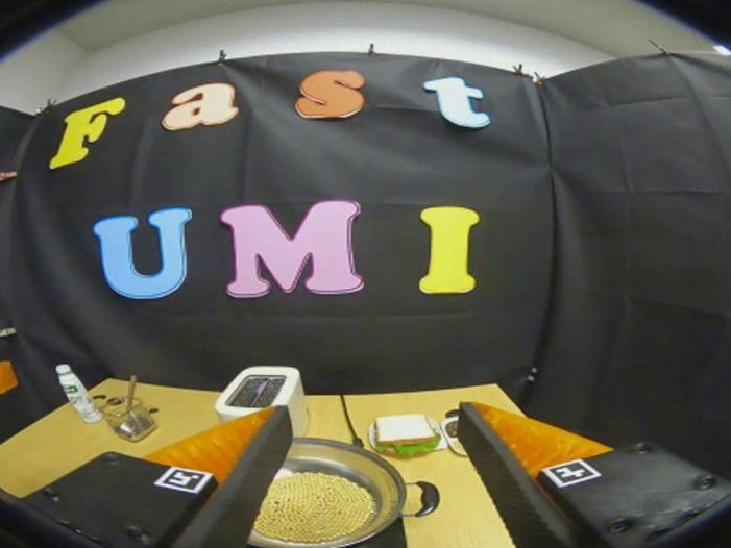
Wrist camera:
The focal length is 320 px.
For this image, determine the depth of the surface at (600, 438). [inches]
23.3
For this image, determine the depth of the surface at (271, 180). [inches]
28.1
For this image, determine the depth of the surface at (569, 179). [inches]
28.4
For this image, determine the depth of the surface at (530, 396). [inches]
34.1
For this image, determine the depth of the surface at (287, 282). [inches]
29.5
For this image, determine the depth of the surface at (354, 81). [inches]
27.0
